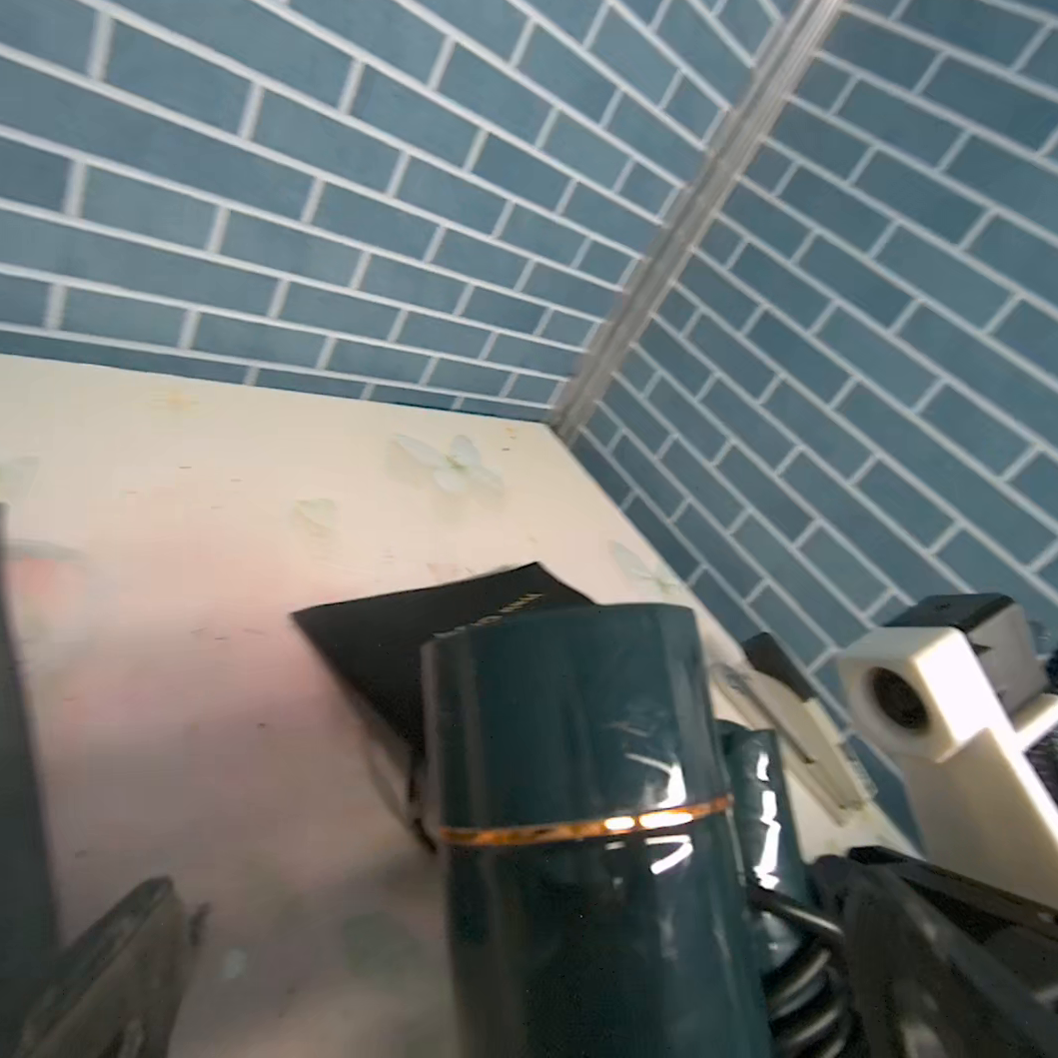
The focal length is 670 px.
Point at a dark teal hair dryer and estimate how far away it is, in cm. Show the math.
Location: (570, 864)
Opposite edges: (442, 858), (730, 826)
Size in the image = √((730 - 442)² + (858 - 826)²) = 290 px
Physical size ≈ 5.8 cm
Depth = focal length × physical size / size in the image = 670 × 5.8 / 290 = 13.4 cm
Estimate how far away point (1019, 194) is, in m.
0.58
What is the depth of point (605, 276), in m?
0.79
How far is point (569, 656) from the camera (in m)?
0.13
